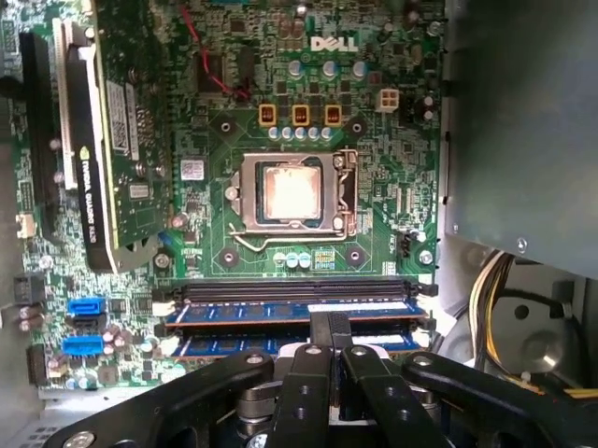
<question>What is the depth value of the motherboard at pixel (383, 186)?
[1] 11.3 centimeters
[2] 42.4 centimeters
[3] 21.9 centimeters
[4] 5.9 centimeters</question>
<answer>3</answer>
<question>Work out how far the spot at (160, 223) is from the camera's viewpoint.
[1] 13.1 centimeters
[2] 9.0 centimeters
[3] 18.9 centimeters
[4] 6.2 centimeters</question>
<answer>3</answer>
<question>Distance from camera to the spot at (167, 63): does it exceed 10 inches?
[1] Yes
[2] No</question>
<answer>2</answer>
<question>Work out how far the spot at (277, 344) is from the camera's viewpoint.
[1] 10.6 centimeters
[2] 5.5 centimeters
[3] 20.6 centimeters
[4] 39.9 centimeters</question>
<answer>3</answer>
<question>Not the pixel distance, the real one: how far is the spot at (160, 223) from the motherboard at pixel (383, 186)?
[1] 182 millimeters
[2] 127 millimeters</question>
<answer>2</answer>
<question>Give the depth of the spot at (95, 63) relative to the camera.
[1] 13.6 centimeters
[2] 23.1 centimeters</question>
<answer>1</answer>
